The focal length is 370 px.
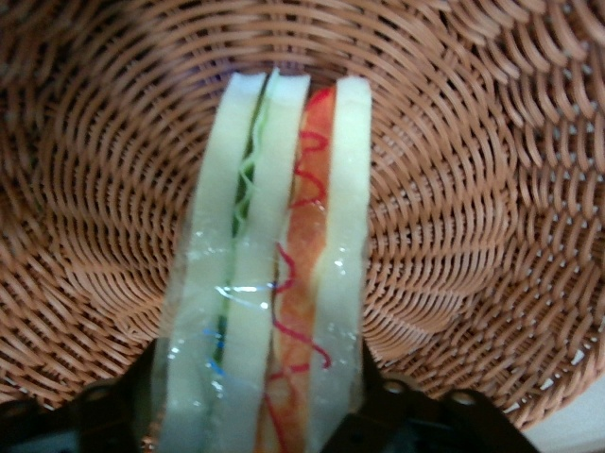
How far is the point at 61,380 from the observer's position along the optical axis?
0.19 meters

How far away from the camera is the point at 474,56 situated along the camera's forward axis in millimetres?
129

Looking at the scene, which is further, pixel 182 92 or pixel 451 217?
pixel 451 217

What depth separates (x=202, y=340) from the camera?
0.318 ft

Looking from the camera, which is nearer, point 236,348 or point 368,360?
point 236,348

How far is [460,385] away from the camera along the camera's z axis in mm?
192

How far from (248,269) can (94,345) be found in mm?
146

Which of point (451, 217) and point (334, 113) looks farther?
point (451, 217)

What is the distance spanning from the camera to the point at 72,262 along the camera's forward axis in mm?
179

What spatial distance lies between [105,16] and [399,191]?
0.410ft

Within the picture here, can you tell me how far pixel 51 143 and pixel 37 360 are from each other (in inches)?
4.18

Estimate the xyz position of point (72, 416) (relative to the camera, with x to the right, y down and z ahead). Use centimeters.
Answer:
(-6.3, 5.0, 9.9)

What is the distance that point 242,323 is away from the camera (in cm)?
9.7

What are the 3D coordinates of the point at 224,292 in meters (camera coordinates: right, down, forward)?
(-0.022, 0.017, 0.100)

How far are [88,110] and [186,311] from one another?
9.3 cm

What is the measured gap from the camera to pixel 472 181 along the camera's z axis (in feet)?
0.50

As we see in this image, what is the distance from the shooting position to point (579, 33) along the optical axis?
0.340 ft

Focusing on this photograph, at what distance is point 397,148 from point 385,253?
5.0 cm

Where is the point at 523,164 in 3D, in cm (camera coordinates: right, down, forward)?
(8.8, -2.7, 14.8)

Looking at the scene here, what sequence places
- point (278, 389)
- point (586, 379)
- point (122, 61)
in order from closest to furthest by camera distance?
point (278, 389), point (122, 61), point (586, 379)

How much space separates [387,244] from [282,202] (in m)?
0.08

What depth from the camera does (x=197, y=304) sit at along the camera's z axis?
0.10 m

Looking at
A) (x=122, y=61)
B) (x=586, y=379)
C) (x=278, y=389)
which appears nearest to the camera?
(x=278, y=389)
